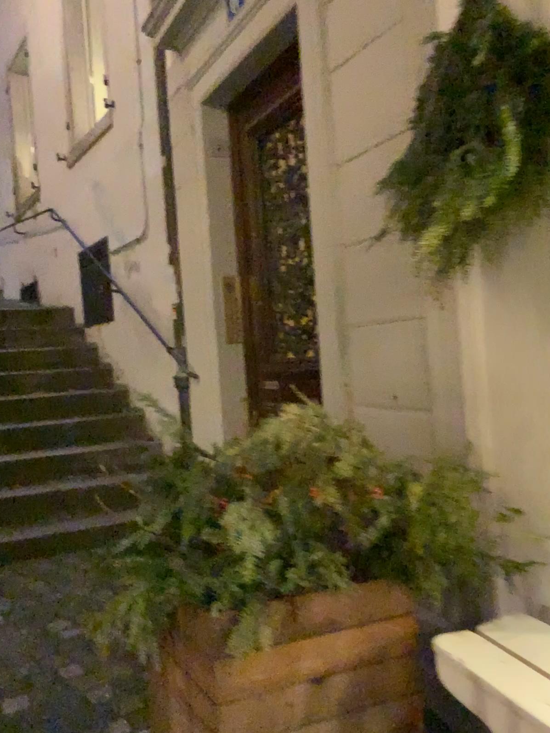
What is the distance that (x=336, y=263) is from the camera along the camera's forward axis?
2.47 metres

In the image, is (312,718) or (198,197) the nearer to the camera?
(312,718)

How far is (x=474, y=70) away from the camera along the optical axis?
1652 mm

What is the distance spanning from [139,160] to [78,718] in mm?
3213

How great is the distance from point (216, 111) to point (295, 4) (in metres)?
1.09

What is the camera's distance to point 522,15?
5.53 feet

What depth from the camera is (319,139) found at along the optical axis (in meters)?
2.48

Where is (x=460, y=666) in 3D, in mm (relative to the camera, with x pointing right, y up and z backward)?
(380, -616, -1530)

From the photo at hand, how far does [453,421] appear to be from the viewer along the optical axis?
6.49ft

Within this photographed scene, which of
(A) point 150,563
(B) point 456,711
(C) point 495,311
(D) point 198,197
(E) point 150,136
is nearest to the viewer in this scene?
(A) point 150,563

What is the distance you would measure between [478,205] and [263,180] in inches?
73.0

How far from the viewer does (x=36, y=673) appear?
2.46 meters

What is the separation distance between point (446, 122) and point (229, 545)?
1.07m

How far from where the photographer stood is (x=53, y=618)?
9.39ft

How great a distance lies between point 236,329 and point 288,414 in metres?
1.95

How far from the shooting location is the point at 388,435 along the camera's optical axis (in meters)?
2.27

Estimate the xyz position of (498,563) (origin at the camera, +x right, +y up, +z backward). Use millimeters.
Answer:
(536, -472, -1789)

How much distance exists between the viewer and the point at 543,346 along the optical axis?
5.48 ft

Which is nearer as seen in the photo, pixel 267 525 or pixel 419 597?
pixel 267 525

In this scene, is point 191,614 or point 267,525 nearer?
point 267,525

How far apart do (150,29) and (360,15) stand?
174cm

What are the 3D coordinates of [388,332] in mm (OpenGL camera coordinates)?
(341, 103, -2227)

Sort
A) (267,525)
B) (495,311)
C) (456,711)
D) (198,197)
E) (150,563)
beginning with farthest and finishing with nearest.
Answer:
(198,197), (456,711), (495,311), (150,563), (267,525)
